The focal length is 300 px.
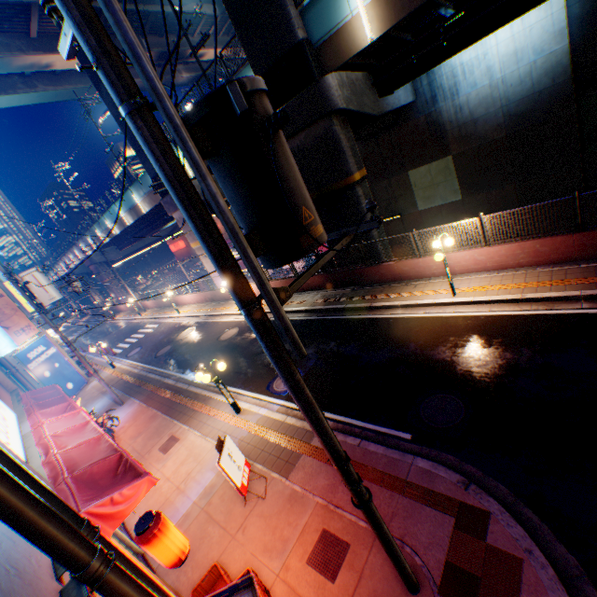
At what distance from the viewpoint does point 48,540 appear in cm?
220

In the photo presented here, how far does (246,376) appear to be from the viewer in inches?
519

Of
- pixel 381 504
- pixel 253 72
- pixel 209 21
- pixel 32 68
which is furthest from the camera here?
pixel 209 21

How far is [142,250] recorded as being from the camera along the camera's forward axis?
169 feet

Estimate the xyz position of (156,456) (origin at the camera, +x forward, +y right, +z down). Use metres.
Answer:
(10.70, -5.10, 5.67)

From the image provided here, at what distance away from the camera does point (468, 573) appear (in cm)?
464

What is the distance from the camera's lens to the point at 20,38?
23375 mm

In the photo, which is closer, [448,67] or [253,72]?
[253,72]

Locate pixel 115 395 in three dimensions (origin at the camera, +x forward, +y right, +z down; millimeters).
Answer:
(15570, -9561, 5085)

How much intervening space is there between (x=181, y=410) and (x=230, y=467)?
6.75 metres

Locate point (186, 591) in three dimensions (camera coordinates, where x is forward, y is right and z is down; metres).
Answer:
(6.26, -2.36, 6.15)

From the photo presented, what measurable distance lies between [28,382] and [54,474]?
11.3 meters

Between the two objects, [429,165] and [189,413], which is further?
[429,165]

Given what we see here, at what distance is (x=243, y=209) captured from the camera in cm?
290

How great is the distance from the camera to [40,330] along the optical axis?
65.7 feet

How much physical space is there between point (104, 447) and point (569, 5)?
87.5ft

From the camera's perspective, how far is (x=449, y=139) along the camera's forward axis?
19266mm

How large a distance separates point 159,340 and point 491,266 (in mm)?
23140

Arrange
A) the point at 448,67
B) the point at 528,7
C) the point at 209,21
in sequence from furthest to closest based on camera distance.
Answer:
the point at 209,21 > the point at 448,67 > the point at 528,7

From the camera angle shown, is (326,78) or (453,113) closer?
(326,78)

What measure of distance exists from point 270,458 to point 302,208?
25.1 ft

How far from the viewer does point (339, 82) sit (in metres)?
13.0

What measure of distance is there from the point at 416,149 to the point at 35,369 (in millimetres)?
28636
